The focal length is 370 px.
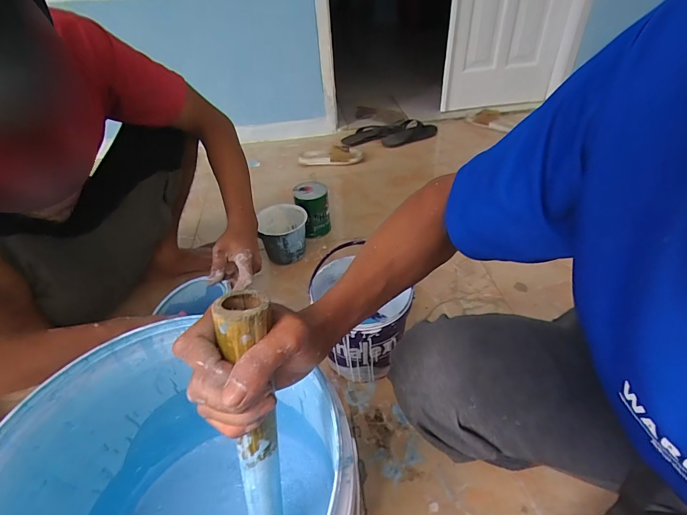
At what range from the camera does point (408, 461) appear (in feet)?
2.05

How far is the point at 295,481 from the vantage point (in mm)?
493

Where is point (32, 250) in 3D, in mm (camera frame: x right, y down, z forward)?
(-517, -12, 616)

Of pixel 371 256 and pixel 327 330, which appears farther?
pixel 371 256

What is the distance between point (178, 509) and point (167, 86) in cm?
68.6

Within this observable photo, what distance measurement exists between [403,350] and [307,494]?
0.26 metres

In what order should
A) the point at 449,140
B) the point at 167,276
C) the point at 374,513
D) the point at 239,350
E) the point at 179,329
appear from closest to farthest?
the point at 239,350 < the point at 179,329 < the point at 374,513 < the point at 167,276 < the point at 449,140

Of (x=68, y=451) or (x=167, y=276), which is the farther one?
(x=167, y=276)

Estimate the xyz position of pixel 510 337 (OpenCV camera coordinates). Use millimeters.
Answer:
(161, 77, 357)

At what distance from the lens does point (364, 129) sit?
5.586ft

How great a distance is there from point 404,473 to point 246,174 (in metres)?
0.62

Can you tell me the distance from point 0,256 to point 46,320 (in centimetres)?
16.1

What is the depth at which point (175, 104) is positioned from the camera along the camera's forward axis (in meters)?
0.70

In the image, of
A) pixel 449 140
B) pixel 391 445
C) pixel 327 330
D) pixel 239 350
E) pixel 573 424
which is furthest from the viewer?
pixel 449 140

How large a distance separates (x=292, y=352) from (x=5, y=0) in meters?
0.50

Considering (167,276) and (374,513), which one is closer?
(374,513)

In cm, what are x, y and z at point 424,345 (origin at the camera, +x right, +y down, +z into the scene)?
(7.7, 8.4, 35.6)

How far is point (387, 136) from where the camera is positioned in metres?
1.64

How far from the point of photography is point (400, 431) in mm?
664

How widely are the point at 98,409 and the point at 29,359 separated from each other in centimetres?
15.8

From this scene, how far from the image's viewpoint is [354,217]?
3.897 ft

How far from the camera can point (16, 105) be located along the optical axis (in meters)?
0.50

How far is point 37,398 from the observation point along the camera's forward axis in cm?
34.8
